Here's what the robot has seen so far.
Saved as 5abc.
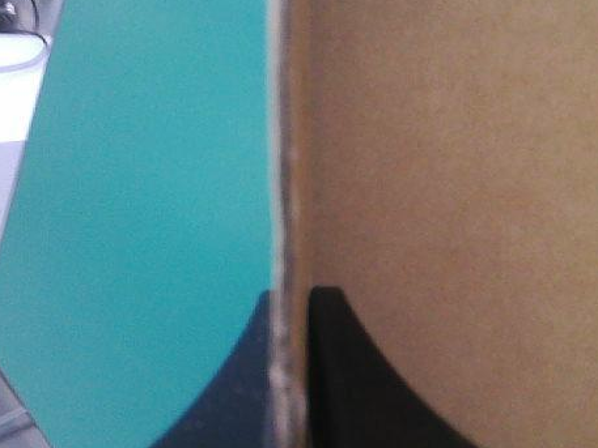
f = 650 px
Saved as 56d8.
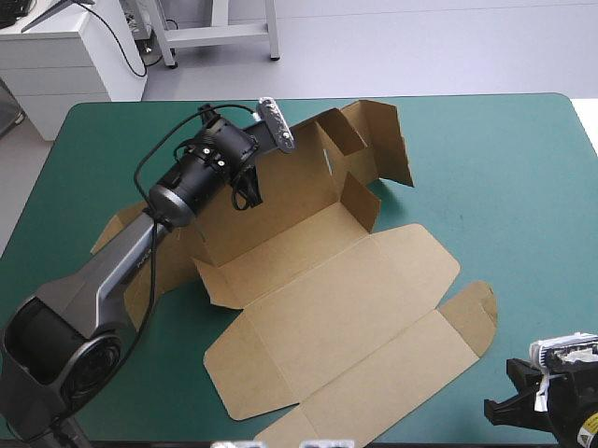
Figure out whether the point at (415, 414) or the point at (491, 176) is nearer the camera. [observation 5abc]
The point at (415, 414)
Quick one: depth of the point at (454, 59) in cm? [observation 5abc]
16 centimeters
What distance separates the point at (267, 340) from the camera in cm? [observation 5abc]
10 centimeters
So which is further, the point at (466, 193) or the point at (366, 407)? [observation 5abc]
The point at (466, 193)
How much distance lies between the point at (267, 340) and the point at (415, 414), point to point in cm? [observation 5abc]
3 centimeters
